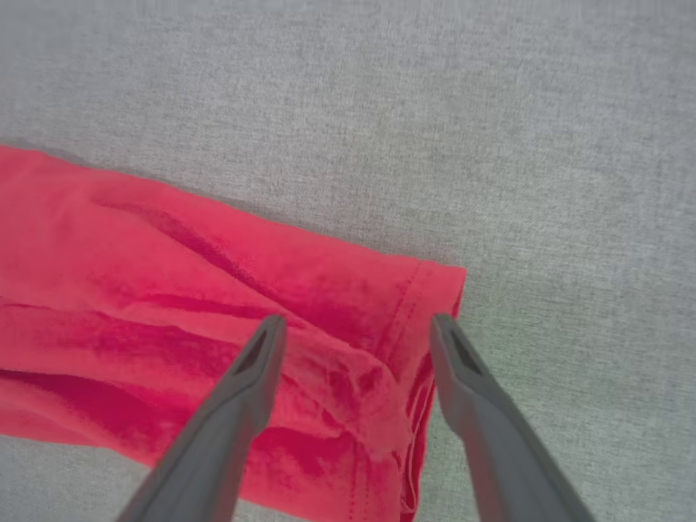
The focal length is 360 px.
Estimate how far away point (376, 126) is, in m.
0.159
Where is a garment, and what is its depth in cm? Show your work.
Pixel: (101, 292)
Edges: (113, 450), (182, 191)
Size in pixels = √((182 - 113)² + (450 - 191)²) = 268 px
Real size ≈ 11.0 cm
Depth = focal length · real size / size in pixels = 360 · 11.0 / 268 = 14.8 cm
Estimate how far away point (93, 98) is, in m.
0.178
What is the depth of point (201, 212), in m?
0.147
